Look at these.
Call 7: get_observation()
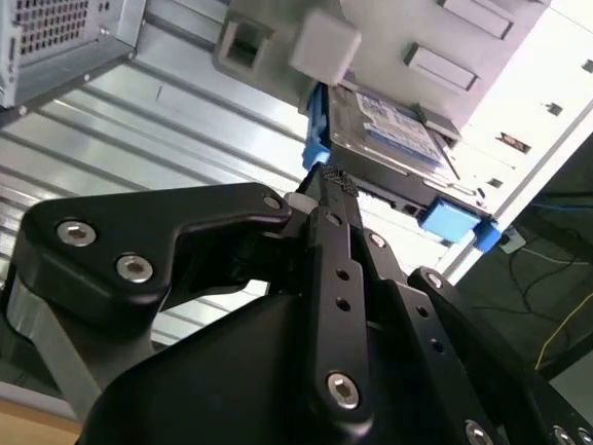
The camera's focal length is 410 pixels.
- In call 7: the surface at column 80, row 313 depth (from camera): 0.070 m
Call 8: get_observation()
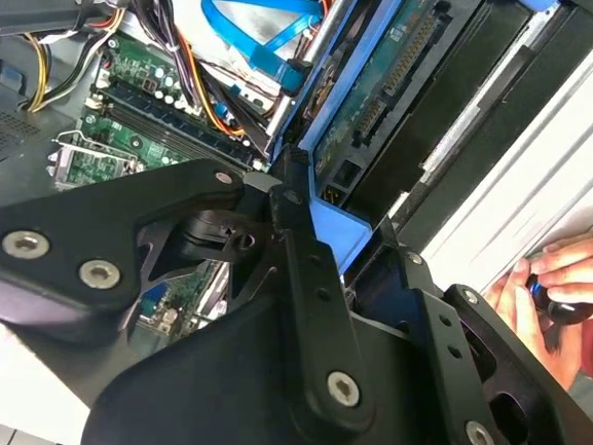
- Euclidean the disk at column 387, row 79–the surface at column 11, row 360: 0.118 m
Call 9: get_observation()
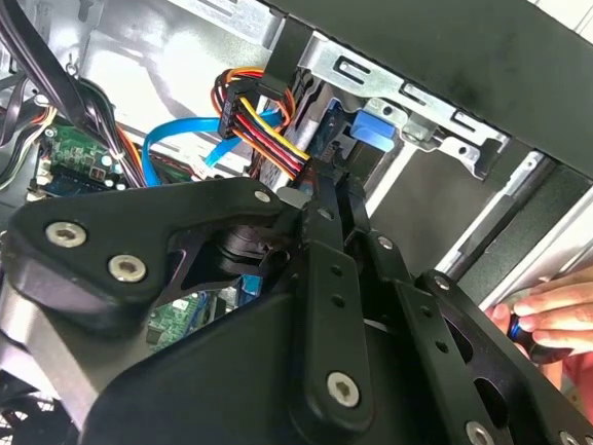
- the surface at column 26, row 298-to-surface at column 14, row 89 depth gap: 0.145 m
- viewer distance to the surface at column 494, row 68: 0.129 m
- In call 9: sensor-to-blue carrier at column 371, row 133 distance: 0.152 m
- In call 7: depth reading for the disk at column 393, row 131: 0.260 m
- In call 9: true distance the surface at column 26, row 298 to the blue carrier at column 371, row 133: 0.120 m
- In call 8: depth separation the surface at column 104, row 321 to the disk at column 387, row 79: 0.061 m
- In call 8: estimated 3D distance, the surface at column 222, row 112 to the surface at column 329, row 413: 0.286 m
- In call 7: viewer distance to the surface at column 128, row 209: 0.086 m
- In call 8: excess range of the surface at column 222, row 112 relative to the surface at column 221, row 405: 0.253 m
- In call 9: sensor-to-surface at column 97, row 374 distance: 0.065 m
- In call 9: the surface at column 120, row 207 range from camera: 0.085 m
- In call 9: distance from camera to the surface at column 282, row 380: 0.071 m
